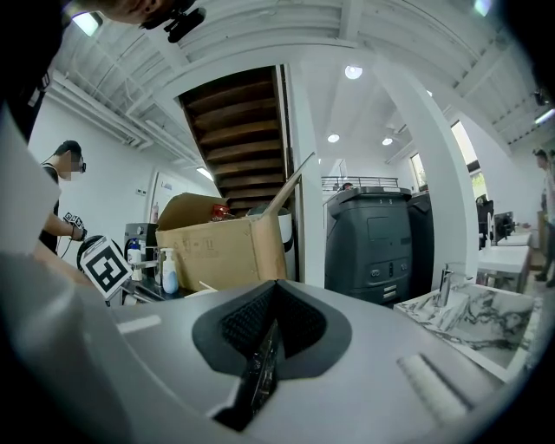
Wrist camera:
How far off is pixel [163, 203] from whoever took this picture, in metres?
roughly 2.208 m
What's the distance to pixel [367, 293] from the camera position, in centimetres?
roughly 59.0 cm
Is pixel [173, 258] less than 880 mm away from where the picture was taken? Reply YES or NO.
YES
